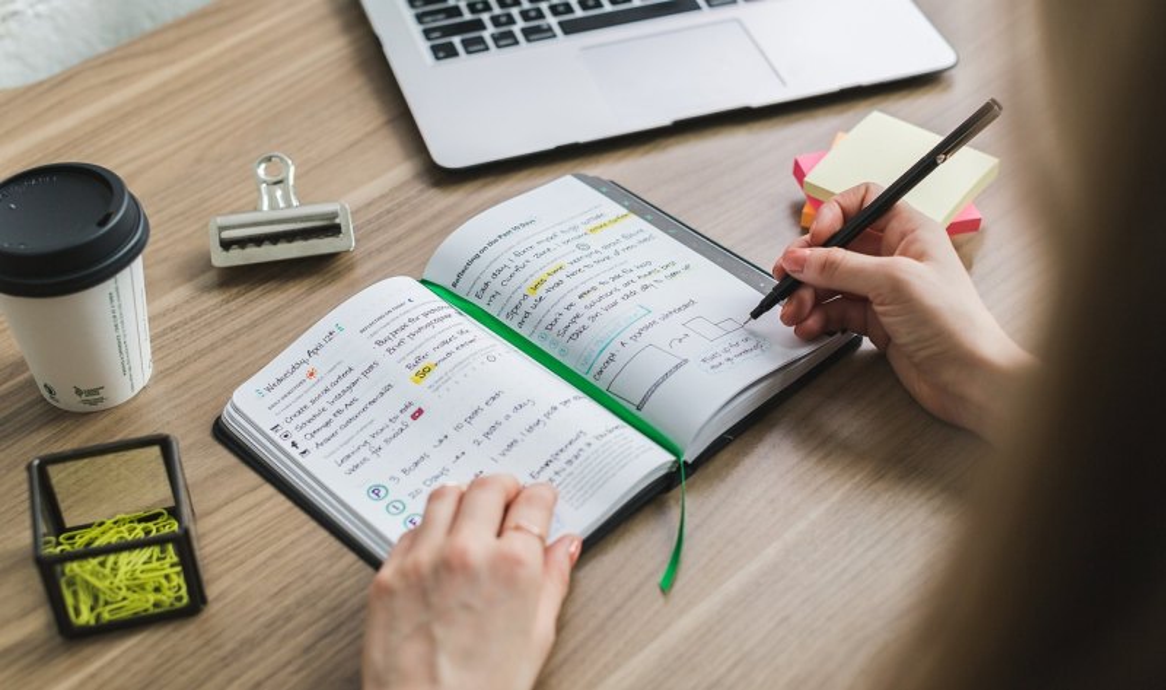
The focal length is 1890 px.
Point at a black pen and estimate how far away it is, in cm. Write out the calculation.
Position in the image: (889, 194)
Opposite edges: (749, 317), (997, 104)
Apparent size = sqrt((997 - 749)**2 + (317 - 104)**2) = 327 px
Physical size ~ 14.2 cm
Depth = focal length * physical size / apparent size = 1890 * 14.2 / 327 = 82.1 cm
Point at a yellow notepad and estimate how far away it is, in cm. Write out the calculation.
Position in the image: (894, 158)
Opposite edges: (824, 158), (994, 178)
Apparent size = sqrt((994 - 824)**2 + (178 - 158)**2) = 171 px
Physical size ~ 7.9 cm
Depth = focal length * physical size / apparent size = 1890 * 7.9 / 171 = 87.3 cm
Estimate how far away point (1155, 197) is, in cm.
41.4
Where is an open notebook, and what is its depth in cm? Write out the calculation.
Position in the image: (522, 368)
Opposite edges: (225, 442), (854, 337)
Apparent size = sqrt((854 - 225)**2 + (442 - 337)**2) = 638 px
Physical size ~ 26.5 cm
Depth = focal length * physical size / apparent size = 1890 * 26.5 / 638 = 78.5 cm
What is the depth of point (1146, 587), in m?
0.430
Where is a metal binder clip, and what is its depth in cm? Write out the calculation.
Position in the image: (280, 222)
Opposite edges: (210, 232), (350, 213)
Apparent size = sqrt((350 - 210)**2 + (232 - 213)**2) = 141 px
Physical size ~ 6.3 cm
Depth = focal length * physical size / apparent size = 1890 * 6.3 / 141 = 84.4 cm
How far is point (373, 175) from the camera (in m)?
0.901
